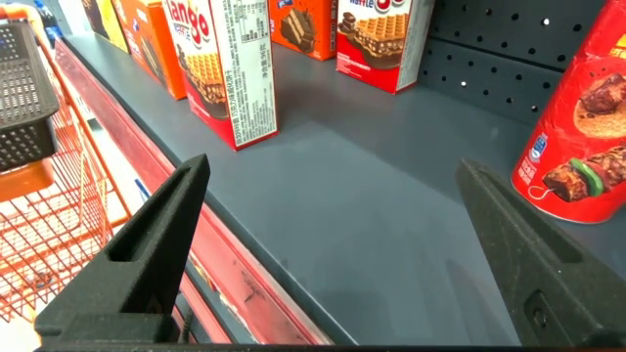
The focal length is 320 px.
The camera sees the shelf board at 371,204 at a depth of 0.240 meters.
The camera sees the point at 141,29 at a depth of 0.383 meters.
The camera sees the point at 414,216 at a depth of 0.231 meters.
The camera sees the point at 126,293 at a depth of 0.068 meters.
